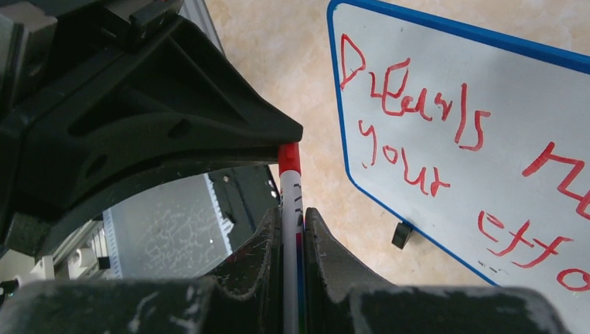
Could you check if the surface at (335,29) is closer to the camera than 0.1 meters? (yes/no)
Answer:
No.
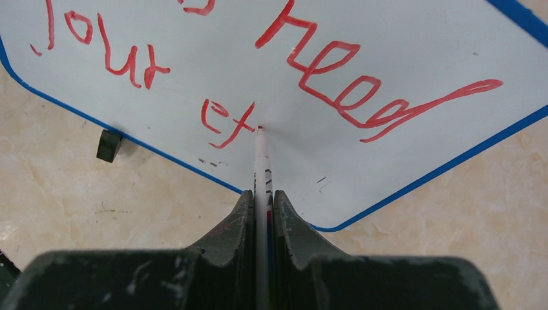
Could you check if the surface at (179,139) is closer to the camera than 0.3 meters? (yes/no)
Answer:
Yes.
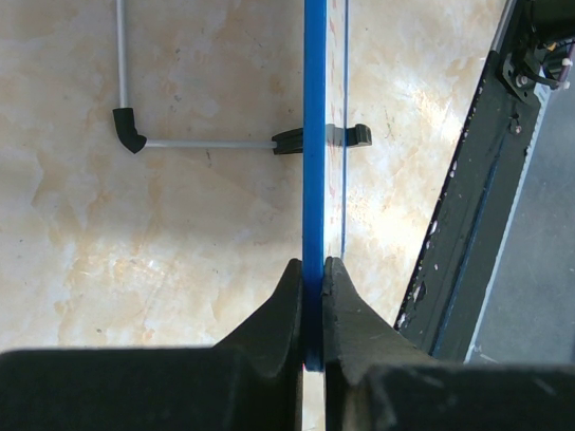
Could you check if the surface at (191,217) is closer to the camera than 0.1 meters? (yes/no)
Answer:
No.
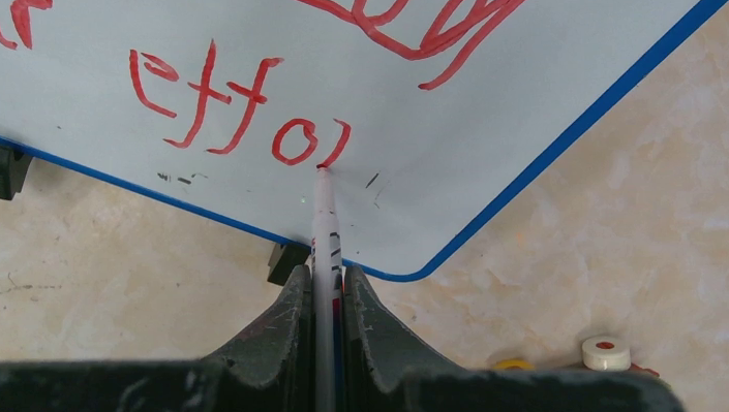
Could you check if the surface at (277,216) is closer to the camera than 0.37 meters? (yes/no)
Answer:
Yes.
